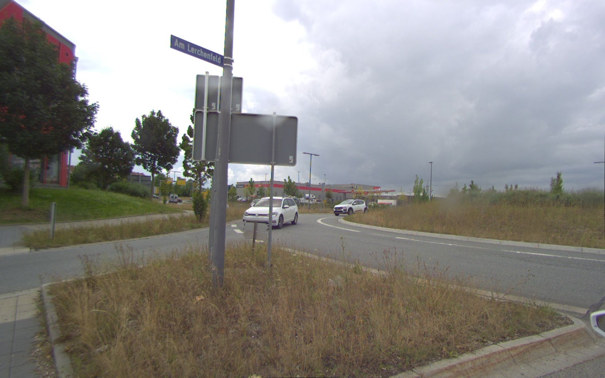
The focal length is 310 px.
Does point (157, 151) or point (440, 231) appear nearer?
point (440, 231)

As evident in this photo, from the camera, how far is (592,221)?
11710mm

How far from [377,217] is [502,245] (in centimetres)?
790

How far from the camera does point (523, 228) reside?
12.0 metres

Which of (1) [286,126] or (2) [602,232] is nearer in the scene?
(1) [286,126]

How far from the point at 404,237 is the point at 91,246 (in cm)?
930

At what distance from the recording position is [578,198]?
14.7 m

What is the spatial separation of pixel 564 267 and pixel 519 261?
2.52 feet

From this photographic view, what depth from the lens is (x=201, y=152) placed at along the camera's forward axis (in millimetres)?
5604

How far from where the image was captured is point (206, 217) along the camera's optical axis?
516 cm

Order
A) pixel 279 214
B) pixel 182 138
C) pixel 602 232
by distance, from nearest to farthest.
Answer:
pixel 602 232, pixel 279 214, pixel 182 138

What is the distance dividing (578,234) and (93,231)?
15678 millimetres

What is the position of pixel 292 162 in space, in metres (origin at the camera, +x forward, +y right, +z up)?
(5.93, -0.23, 0.53)

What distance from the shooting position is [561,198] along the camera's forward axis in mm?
15264

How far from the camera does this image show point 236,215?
69.9 feet

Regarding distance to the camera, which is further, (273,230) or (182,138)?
(182,138)

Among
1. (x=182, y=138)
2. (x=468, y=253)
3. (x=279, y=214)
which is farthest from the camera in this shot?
(x=182, y=138)

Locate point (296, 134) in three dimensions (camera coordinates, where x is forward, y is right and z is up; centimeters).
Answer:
(564, -15, 100)

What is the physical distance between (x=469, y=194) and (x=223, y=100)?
64.0 ft

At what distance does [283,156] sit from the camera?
18.9 feet

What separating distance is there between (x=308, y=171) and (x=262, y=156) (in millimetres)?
31699

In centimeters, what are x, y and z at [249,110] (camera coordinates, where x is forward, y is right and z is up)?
(569, -102, 143)

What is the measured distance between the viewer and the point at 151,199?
2773 centimetres
